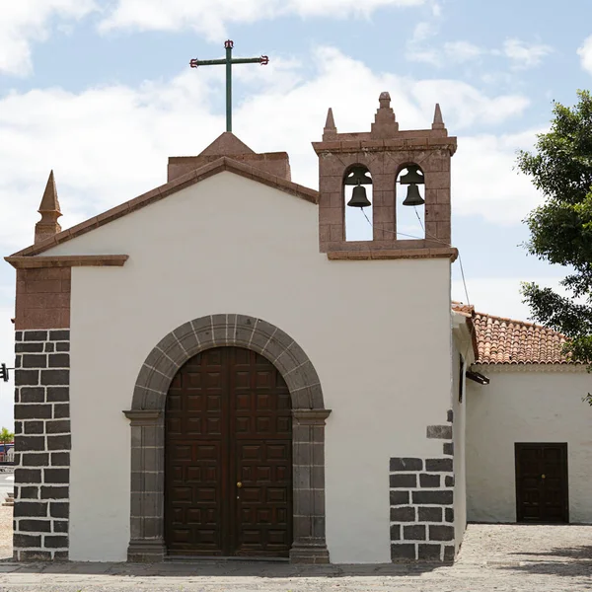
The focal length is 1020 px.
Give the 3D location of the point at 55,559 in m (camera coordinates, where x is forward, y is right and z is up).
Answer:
(11.78, -2.77, -3.04)

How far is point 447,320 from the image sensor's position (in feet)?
38.1

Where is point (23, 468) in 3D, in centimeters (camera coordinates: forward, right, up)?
(1202, -321, -203)

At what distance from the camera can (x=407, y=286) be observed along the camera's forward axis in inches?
461

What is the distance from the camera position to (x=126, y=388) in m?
12.0

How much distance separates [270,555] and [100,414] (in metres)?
2.56

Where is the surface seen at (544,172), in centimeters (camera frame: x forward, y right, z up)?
(1432, 348, 174)

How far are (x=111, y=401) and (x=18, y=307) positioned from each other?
162 cm

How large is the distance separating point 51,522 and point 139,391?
183cm

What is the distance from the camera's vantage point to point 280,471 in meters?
11.8

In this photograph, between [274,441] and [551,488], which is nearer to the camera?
[274,441]

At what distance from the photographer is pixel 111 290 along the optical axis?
39.9 feet

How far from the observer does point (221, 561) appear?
11.6 meters

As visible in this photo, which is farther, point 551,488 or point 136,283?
point 551,488

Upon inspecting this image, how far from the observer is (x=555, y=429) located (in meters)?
19.6

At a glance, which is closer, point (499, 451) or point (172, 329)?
point (172, 329)

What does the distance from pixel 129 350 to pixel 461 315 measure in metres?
4.24

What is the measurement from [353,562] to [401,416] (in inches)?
67.4

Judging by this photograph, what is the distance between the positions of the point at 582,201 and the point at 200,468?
6215 millimetres

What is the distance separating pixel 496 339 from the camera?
21250 millimetres

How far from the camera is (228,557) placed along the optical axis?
1170cm
